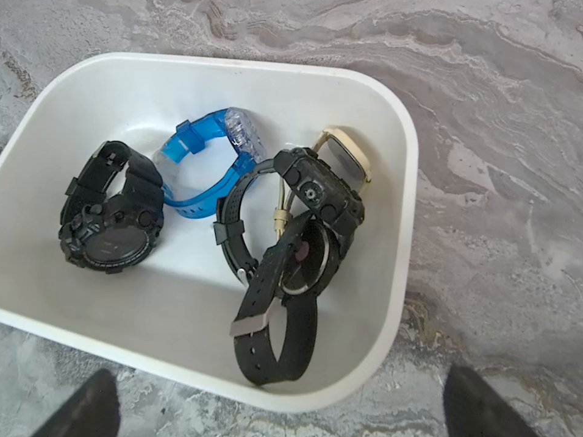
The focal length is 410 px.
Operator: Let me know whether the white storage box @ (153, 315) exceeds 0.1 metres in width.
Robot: Yes.
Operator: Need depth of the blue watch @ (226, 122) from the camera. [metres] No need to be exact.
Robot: 0.27
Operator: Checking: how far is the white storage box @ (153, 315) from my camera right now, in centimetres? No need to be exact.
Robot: 25
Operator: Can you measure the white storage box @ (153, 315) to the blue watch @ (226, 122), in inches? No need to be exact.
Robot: 5
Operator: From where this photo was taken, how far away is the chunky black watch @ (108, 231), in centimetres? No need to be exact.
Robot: 24
